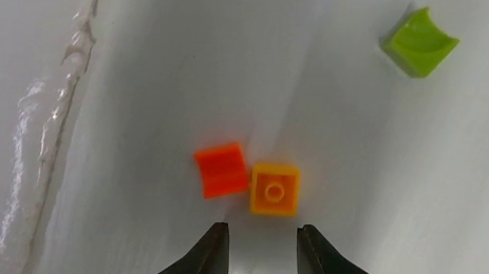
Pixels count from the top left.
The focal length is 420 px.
If the image were displayed upside down on a monitor, which of the light green brick at (419, 41) or the red-orange brick at (220, 170) would a viewer see further up the screen?
Answer:
the red-orange brick
Starting above the yellow-orange brick at (274, 189), does the gripper need to move right in the image to reach the light green brick at (419, 41)?
Answer:
yes
Seen from the reverse side of a transparent slide of this photo, which side of the light green brick at (419, 41) is the red-orange brick at (220, 170) on: right or left?
Answer:
right
